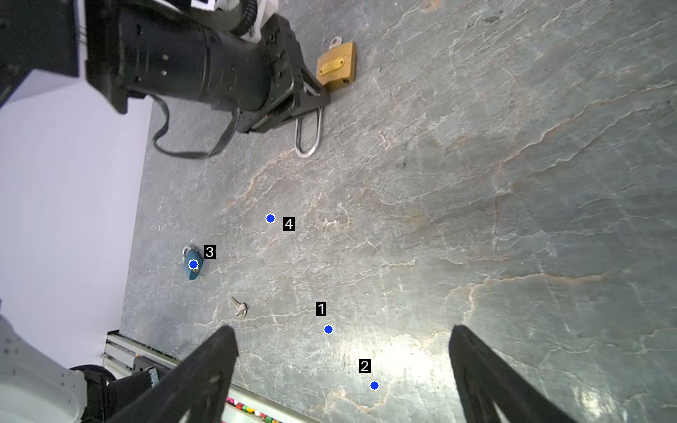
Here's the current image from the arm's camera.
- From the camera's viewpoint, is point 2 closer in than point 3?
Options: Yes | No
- Yes
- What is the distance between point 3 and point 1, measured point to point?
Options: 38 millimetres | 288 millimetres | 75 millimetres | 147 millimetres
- 288 millimetres
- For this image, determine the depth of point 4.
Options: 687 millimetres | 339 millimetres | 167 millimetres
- 339 millimetres
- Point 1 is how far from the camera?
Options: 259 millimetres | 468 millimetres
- 259 millimetres
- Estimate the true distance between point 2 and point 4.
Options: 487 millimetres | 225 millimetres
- 225 millimetres
